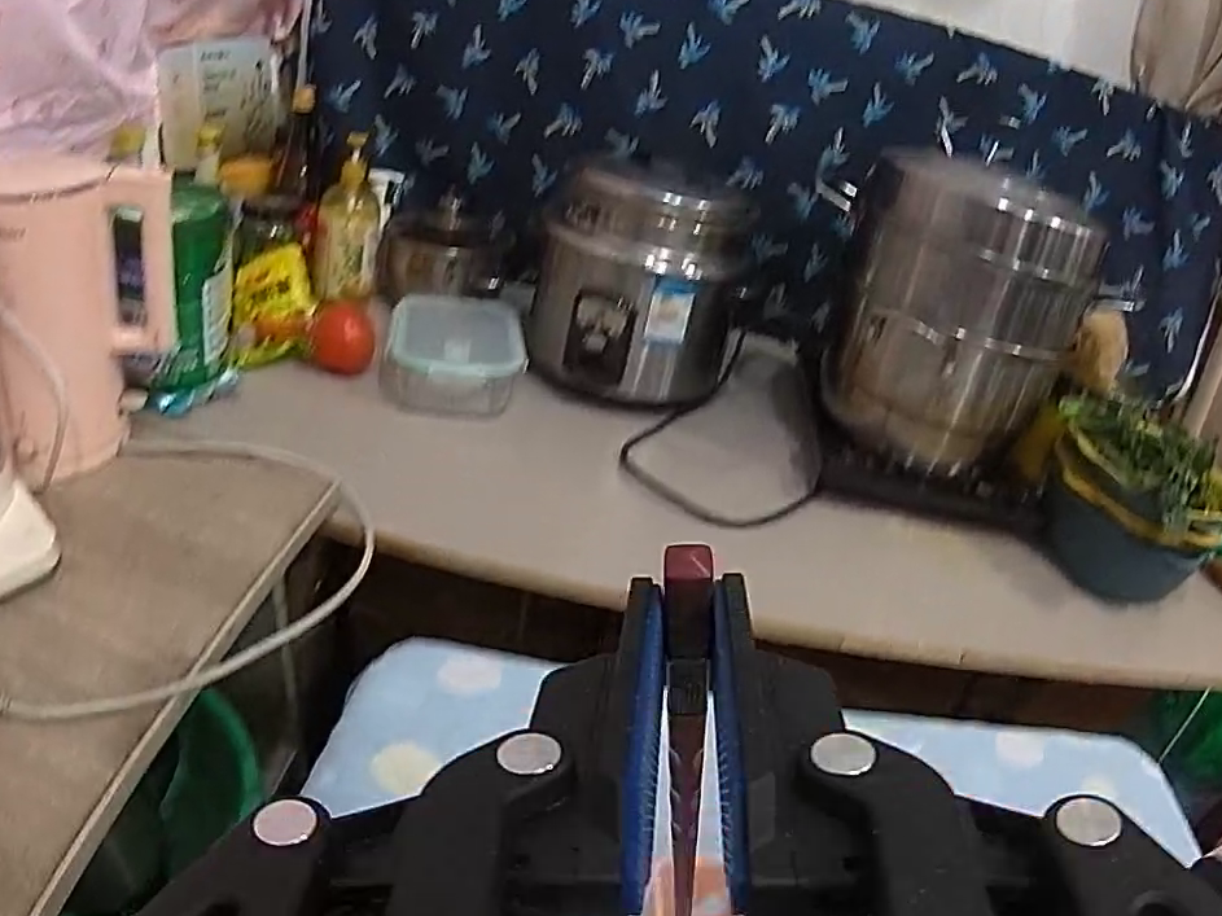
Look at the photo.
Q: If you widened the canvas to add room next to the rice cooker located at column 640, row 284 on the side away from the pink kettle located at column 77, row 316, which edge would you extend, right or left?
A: right
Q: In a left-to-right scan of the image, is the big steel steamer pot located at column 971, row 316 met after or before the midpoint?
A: after
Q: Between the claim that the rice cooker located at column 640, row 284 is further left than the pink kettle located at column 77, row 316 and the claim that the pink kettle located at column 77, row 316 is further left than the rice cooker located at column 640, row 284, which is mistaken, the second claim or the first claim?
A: the first claim
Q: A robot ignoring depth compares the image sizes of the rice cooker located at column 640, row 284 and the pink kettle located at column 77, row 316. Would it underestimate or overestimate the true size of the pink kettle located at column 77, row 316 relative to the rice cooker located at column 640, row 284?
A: overestimate
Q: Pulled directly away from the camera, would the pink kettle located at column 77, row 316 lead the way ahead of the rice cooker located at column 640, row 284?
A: no
